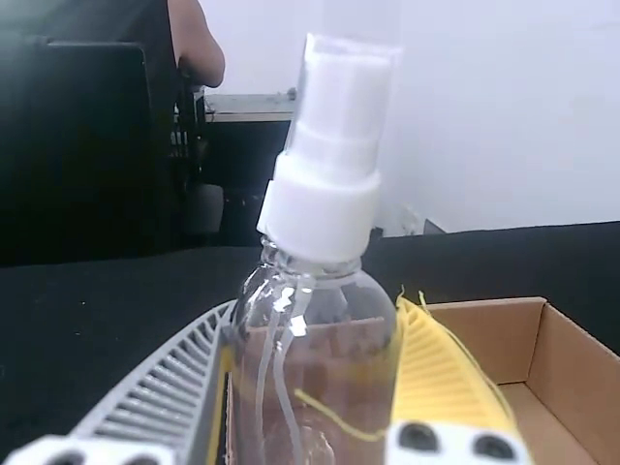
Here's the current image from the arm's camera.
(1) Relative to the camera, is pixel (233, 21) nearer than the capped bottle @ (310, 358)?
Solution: Nope
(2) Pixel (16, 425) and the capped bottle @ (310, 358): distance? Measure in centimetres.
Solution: I'd say 20.5cm.
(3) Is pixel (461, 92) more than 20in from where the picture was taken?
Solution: Yep
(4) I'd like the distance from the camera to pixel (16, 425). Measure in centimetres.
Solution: Maybe 22.5cm.
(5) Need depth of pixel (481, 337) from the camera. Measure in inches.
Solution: It's 8.6in away.
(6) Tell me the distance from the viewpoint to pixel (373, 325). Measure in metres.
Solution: I'd estimate 0.106m.
